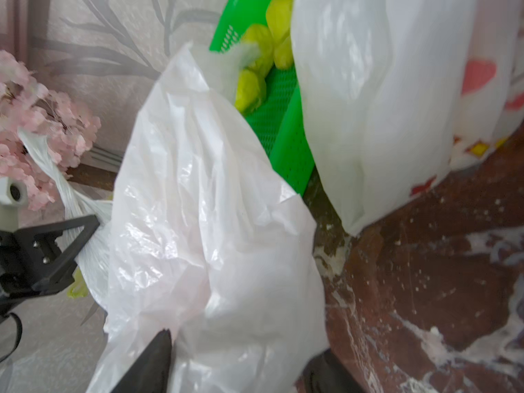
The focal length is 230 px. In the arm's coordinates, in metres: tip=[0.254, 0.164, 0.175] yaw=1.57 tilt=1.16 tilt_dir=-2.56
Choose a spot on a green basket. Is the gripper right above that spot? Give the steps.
Green basket: pixel (280, 135)
Where the gripper would land: (397, 329)
Error right in the image ~ -0.023 m
Error up in the image ~ 0.148 m
Image right, in the arm's axes = (cos(yaw), sin(yaw)) = (cos(1.57), sin(1.57)) = (0.001, 1.000)
Image up, in the arm's axes = (-sin(yaw), cos(yaw)) = (-1.000, 0.001)
Move = error right * image right + error up * image up = -0.023 * (0.001, 1.000) + 0.148 * (-1.000, 0.001) = (-0.148, -0.023) m
New position = tip + move = (0.254, 0.164) + (-0.148, -0.023) = (0.106, 0.141) m
Distance to move = sqrt((-0.148)**2 + (-0.023)**2) = 0.150 m
Lined up (within 0.02 m)? 0.150 >= 0.02, so no
